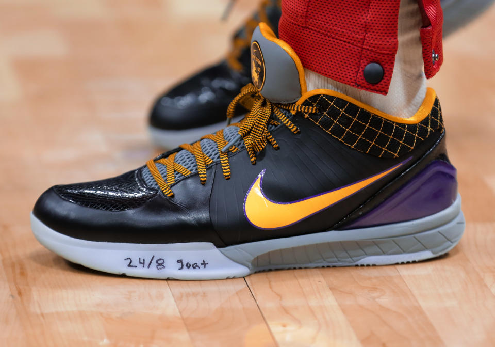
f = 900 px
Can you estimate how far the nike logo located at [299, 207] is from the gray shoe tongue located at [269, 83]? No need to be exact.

approximately 9 centimeters

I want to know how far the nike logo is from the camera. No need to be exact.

approximately 66 centimeters

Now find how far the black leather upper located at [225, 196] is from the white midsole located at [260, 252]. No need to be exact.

approximately 5 centimeters

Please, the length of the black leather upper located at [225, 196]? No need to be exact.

approximately 30 centimeters

